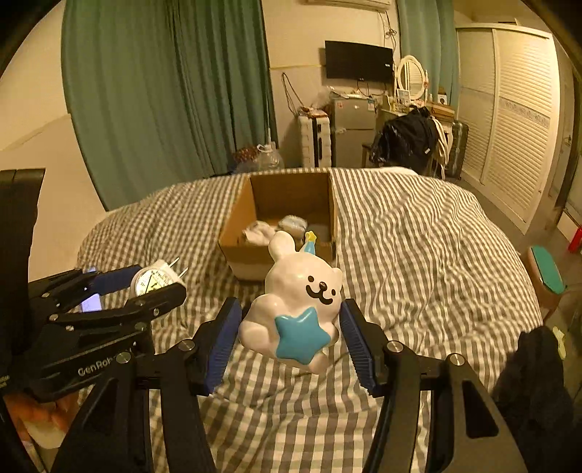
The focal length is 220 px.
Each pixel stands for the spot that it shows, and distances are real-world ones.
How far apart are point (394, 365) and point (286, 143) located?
8.067 ft

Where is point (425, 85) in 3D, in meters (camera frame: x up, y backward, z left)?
(1.764, -1.677, -1.509)

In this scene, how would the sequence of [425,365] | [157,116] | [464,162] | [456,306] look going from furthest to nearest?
[464,162], [157,116], [456,306], [425,365]

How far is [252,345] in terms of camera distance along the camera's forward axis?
0.334 ft

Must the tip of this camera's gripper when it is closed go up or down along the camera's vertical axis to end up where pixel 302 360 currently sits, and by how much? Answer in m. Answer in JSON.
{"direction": "down", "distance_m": 0.021}

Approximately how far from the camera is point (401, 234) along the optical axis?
0.472m

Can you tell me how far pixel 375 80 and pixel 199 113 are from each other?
1879mm

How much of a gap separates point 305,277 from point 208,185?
0.682 m

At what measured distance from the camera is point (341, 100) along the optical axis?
1663 mm

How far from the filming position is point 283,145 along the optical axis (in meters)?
2.262

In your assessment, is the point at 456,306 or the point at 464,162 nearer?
the point at 456,306

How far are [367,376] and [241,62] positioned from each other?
2.478 metres

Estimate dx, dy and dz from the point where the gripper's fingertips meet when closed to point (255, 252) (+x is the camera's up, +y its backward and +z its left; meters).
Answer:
(0.024, -0.221, 0.054)

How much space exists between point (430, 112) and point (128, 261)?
2543mm

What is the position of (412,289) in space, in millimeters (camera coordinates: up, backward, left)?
(-83, -371, -231)

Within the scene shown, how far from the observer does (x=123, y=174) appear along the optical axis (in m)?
1.090

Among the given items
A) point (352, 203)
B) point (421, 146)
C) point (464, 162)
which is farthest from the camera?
point (464, 162)

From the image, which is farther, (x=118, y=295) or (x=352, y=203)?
(x=352, y=203)

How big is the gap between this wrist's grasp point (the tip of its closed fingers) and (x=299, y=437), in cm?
15.3

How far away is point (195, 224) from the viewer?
1.767 ft

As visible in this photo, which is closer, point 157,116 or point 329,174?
point 329,174

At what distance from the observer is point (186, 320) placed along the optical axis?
0.366 metres

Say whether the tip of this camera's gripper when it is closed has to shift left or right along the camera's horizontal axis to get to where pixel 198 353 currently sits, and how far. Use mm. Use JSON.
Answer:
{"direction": "left", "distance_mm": 35}

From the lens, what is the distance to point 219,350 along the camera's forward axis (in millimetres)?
80

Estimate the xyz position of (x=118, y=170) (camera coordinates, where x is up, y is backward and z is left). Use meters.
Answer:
(0.451, -1.025, 1.049)

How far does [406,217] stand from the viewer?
0.492 metres

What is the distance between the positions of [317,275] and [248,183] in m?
0.419
